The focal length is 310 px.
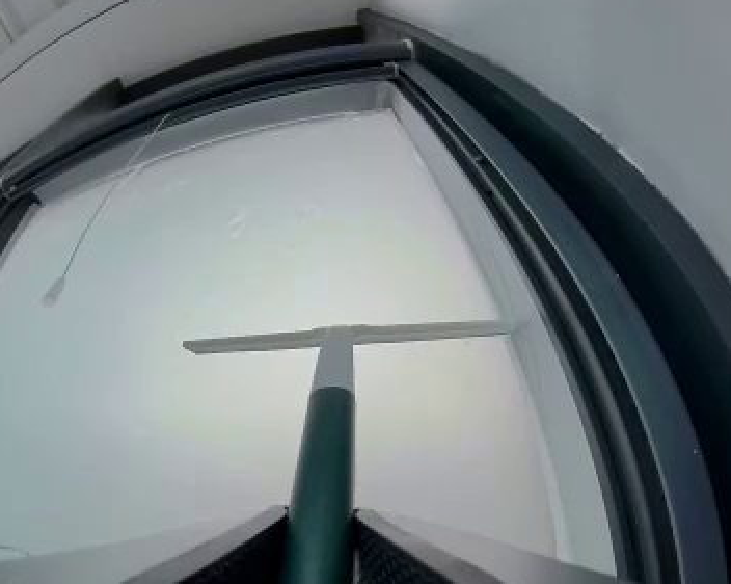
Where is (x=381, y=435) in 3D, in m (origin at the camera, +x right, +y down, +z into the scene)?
(0.012, 0.094, 0.194)

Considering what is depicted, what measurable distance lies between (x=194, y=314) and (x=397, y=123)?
42.3cm

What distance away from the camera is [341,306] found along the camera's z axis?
265 millimetres

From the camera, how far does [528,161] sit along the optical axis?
25.4cm

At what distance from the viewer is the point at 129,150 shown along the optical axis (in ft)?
1.562

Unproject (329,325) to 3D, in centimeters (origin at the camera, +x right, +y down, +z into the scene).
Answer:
(-2.9, 2.6, 25.3)

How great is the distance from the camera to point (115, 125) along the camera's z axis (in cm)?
43.0

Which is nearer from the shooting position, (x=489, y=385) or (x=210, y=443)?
(x=210, y=443)

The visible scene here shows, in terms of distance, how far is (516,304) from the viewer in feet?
0.748

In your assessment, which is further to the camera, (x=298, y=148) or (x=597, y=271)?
(x=298, y=148)

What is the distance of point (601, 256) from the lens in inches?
6.78

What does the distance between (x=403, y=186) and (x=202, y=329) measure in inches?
10.76

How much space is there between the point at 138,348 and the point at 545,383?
334mm

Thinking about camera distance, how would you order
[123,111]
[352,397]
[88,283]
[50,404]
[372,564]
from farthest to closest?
[123,111] → [88,283] → [50,404] → [352,397] → [372,564]

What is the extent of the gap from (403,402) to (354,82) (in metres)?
0.488

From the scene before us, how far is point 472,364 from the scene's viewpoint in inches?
8.94

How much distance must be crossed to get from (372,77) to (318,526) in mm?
563

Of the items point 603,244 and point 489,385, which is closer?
point 603,244

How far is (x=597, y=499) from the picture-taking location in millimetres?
129

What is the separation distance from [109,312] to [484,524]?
392 millimetres

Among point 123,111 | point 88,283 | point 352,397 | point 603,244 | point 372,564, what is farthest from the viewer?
point 123,111

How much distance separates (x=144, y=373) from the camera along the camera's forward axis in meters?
0.228

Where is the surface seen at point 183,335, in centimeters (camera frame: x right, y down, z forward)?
(-16.1, 3.4, 25.2)
